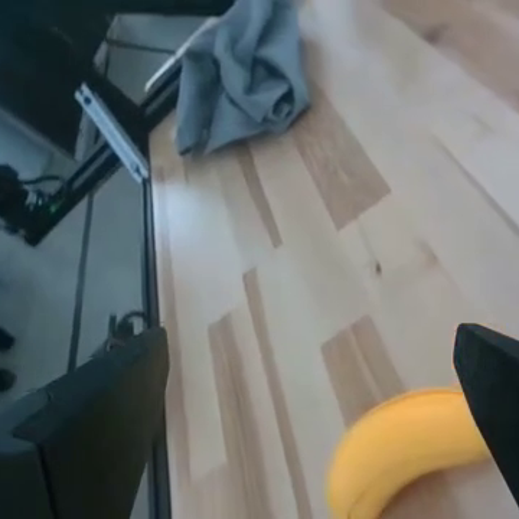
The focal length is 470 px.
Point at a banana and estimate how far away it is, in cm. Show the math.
Pixel: (411, 441)
Endpoints: (372, 409), (411, 482)
Apparent size = sqrt((411 - 372)^2 + (482 - 409)^2) = 83 px
Real size: about 3.5 cm
Depth = focal length * real size / apparent size = 470 * 3.5 / 83 = 19.8 cm
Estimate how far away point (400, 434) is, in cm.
20.5
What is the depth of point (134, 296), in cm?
47.4
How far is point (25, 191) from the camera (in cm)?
75.1
